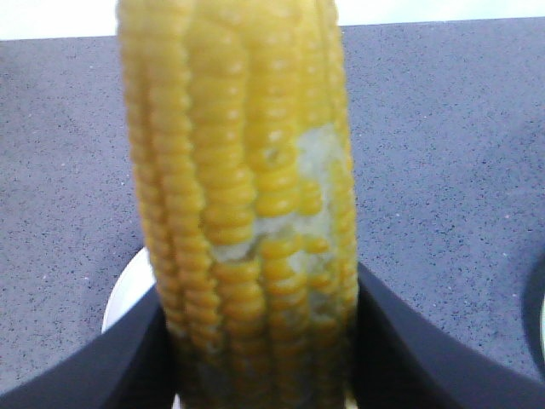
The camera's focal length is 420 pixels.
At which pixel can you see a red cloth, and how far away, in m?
Can't see any red cloth.
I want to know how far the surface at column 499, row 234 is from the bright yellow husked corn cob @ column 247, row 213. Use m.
0.422 metres.
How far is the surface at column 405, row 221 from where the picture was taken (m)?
0.429 metres.
